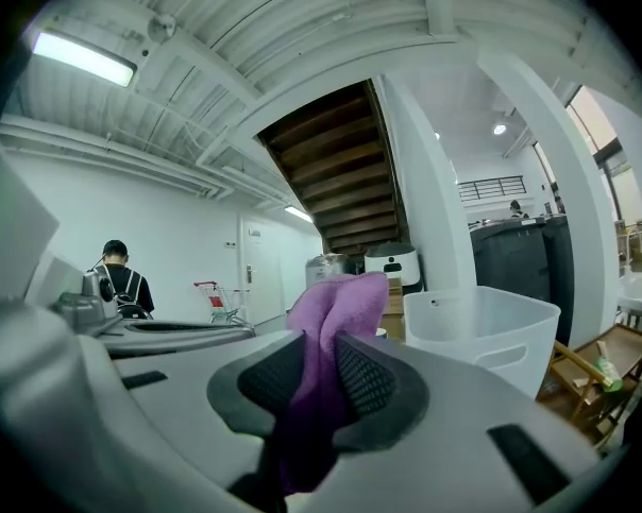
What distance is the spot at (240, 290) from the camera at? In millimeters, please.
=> 2497 millimeters
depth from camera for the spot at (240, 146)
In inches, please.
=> 56.9 inches
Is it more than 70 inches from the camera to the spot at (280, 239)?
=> Yes
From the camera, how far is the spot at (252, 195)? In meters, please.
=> 2.826 meters
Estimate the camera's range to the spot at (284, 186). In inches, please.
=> 105.0 inches
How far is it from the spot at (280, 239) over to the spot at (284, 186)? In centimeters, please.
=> 132.3 centimeters
